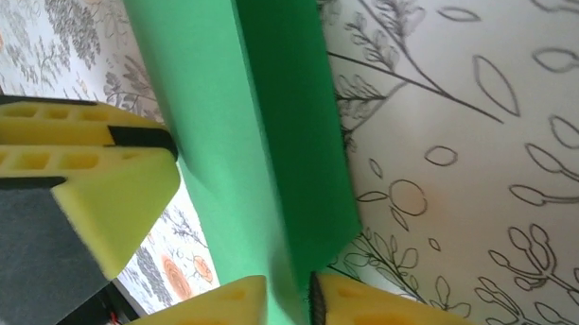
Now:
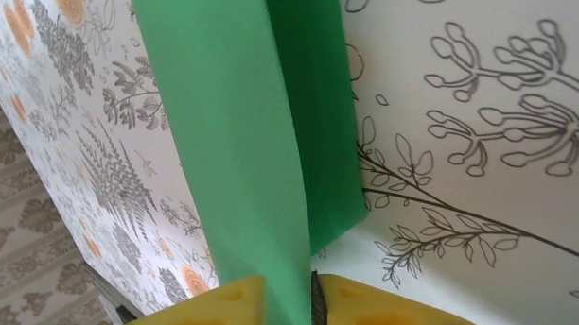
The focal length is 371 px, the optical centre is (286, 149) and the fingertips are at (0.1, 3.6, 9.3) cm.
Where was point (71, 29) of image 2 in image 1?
out of view
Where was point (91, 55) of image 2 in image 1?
[100, 35]
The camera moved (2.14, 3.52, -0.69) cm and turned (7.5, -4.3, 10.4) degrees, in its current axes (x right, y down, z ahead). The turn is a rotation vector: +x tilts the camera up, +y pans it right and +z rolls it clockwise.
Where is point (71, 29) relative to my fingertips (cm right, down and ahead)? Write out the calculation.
Match in image 1: out of view, so can't triangulate
Depth ~ 20.3 cm
Right of the camera ~ -11.9 cm
Down from the camera ~ -6.7 cm
From the fingertips = (right, down, depth) - fingertips = (-11.9, -6.7, 20.3) - (0.1, 3.6, 9.3) = (-12.0, -10.3, 11.0) cm
Is that point where the fingertips would close? no
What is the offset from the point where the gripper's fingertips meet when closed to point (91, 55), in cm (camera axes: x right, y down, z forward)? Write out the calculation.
Match in image 1: (100, 35)
Lens distortion: small
With the camera's turn undone = (100, 35) rotated by (-7.5, 4.3, -10.4) degrees = (126, 120)
Parallax in y = 120 - 55 = 65 px
Pixels from centre = 120 - 149 = -29 px
Depth = (focal length * move down - pixels from centre * move ahead) / parallax = (371 * 3.52 - (-29) * (-0.69)) / 65 = (1305.92 - 20.01) / 65 = 1285.91 / 65 = 19.8 cm
Right of the camera ~ -10.6 cm
Down from the camera ~ -5.1 cm
From the fingertips = (right, down, depth) - fingertips = (-10.6, -5.1, 19.8) - (0.1, 3.6, 9.3) = (-10.7, -8.7, 10.5) cm
Is that point where the fingertips would close? no
